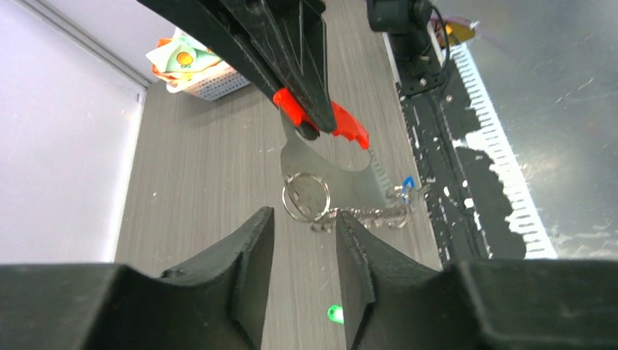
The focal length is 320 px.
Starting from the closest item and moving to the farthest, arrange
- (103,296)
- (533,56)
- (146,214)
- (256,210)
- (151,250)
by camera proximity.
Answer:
1. (103,296)
2. (533,56)
3. (256,210)
4. (151,250)
5. (146,214)

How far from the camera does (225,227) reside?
620 mm

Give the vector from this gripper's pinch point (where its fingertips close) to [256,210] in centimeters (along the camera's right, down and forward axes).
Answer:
(-9.6, 4.6, 45.1)

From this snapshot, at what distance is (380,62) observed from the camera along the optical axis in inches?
23.70

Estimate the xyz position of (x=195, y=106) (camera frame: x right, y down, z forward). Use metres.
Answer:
(-0.294, -0.183, 0.818)

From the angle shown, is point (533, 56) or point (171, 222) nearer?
point (533, 56)

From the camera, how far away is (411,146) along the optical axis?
0.51 m

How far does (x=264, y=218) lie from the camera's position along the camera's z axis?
13.1 centimetres

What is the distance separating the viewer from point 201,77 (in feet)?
2.22

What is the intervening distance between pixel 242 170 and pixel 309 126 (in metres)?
0.49

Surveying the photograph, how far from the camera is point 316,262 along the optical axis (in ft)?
1.66

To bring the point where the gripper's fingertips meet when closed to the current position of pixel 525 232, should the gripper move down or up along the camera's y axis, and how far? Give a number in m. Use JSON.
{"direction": "down", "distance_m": 0.052}

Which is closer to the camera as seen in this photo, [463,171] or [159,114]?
[463,171]

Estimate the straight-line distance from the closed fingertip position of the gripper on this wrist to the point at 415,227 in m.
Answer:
0.35

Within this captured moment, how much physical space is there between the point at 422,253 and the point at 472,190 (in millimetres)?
113

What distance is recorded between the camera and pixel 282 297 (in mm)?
510

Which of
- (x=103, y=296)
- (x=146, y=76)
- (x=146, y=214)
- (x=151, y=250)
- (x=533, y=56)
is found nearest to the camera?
(x=103, y=296)

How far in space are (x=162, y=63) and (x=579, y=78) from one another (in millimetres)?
754

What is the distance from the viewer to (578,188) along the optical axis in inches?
15.19

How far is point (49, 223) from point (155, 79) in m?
0.52

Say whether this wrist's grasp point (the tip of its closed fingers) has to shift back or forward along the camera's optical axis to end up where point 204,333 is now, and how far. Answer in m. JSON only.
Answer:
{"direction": "back", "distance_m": 0.090}

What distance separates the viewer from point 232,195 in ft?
2.11

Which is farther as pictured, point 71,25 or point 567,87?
point 71,25

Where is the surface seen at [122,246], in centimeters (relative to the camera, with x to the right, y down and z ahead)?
(-44.1, 16.4, 74.1)

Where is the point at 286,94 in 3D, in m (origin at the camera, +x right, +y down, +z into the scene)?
(-0.012, -0.046, 0.174)

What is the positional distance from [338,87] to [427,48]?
0.17m

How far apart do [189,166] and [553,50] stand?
71.7cm
